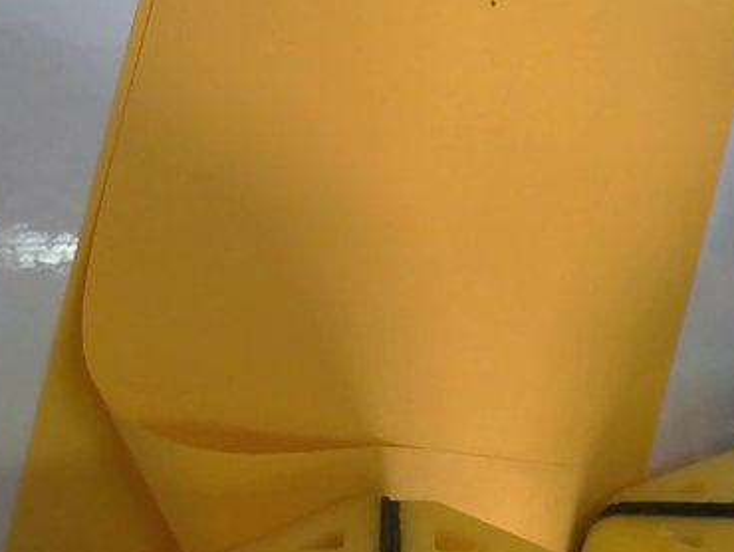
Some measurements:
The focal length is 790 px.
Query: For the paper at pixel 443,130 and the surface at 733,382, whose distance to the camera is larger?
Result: The surface at 733,382.
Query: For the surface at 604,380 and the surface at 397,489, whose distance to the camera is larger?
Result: The surface at 604,380.
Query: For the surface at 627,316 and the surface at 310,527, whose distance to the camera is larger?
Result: The surface at 627,316.
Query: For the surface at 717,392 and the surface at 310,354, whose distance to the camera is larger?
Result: The surface at 717,392.
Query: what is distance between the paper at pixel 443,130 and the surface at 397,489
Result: 4.5cm.
